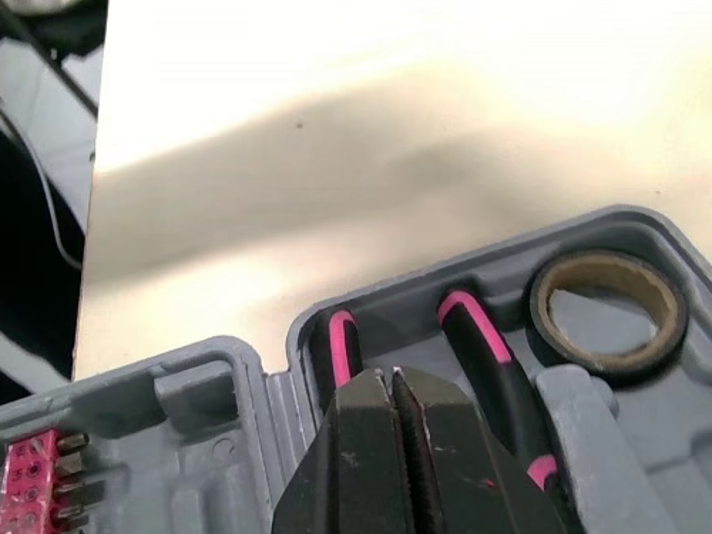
**Question:** What does the tape roll at (615, 271) measure across?
**Answer:** Somewhere near 4.2 cm.

